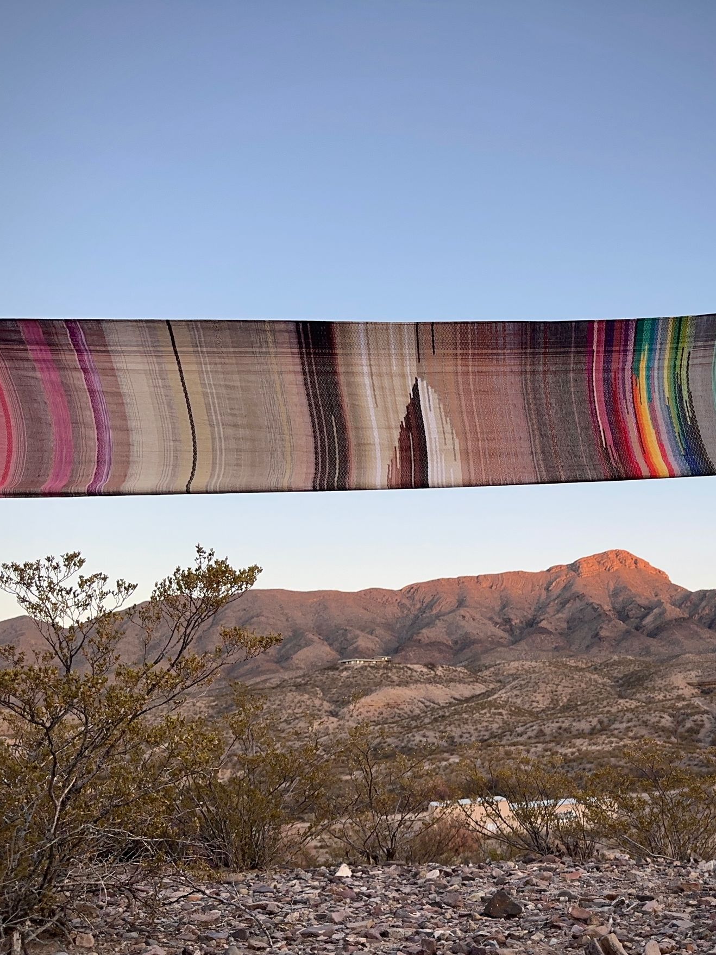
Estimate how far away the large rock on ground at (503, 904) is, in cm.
372.3
